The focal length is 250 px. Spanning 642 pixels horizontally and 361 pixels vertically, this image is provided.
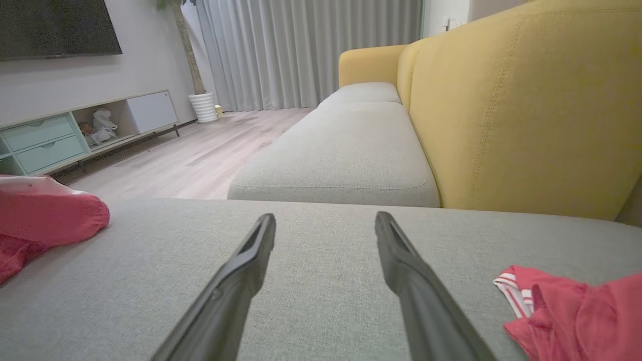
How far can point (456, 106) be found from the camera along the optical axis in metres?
0.539

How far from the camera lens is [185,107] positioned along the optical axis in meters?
3.295

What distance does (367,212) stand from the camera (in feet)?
1.380

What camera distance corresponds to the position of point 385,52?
8.071 feet

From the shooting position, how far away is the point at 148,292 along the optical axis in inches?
11.50

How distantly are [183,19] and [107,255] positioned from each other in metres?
3.623

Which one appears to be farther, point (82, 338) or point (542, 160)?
point (542, 160)

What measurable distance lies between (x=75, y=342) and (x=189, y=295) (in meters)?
0.120

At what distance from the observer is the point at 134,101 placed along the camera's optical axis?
7.268 feet

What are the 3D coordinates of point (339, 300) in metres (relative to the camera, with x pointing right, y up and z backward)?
(0.019, -0.104, -0.258)

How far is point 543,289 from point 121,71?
11.380 ft

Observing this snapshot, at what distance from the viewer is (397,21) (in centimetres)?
304.0

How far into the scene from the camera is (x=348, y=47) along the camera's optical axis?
3288 mm

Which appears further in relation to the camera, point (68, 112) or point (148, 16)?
point (148, 16)

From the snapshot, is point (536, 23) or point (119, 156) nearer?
point (536, 23)

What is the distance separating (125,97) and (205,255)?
8.516 ft

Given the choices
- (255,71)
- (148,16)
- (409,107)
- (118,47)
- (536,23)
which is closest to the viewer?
(536,23)

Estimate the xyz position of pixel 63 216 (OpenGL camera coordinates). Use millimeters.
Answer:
(-443, -27, -407)

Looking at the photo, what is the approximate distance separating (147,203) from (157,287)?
0.324 meters

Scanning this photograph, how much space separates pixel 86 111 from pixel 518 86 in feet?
9.913

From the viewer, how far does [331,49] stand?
3.341 metres

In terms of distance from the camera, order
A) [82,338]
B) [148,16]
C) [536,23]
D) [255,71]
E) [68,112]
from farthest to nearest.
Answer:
1. [255,71]
2. [148,16]
3. [68,112]
4. [536,23]
5. [82,338]

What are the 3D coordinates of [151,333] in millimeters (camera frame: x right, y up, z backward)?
(-174, -136, -246)
